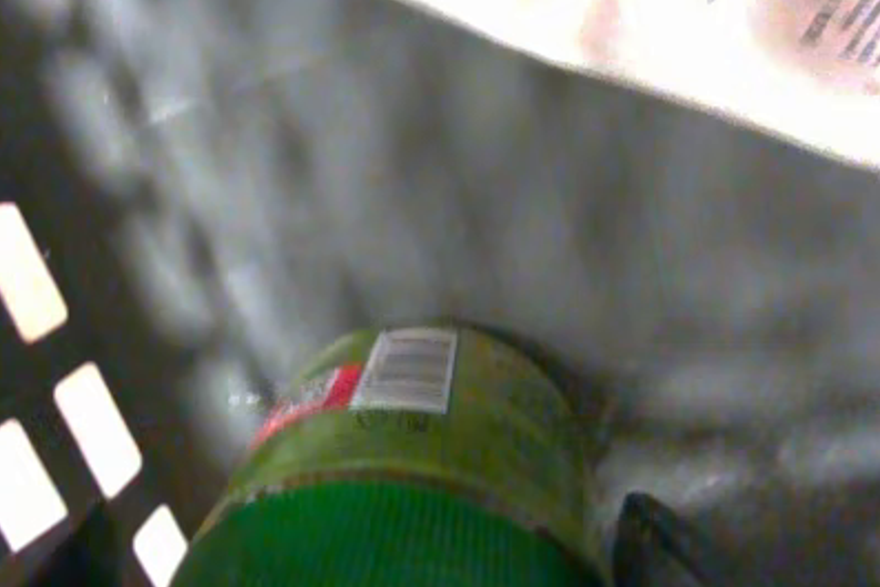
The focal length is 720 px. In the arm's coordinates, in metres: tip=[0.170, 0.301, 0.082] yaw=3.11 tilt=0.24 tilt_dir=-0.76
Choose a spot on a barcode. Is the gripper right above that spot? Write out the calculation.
Barcode: at (406, 379)
Where the gripper would land: (365, 537)
Offset right in the picture ~ 0.002 m
Offset up in the picture ~ 0.012 m
Picture right, in the arm's axes = (cos(yaw), sin(yaw)) = (cos(3.11), sin(3.11)) = (-1.000, 0.032)
Picture up, in the arm's axes = (-sin(yaw), cos(yaw)) = (-0.032, -1.000)
Move = offset right * picture right + offset up * picture up = 0.002 * (-1.000, 0.032) + 0.012 * (-0.032, -1.000) = (-0.002, -0.012) m
Goal = tip + move = (0.170, 0.301) + (-0.002, -0.012) = (0.168, 0.289) m
Distance to move = sqrt((-0.002)**2 + (-0.012)**2) = 0.012 m
Lined up (within 0.02 m)? 0.012 < 0.02, so yes
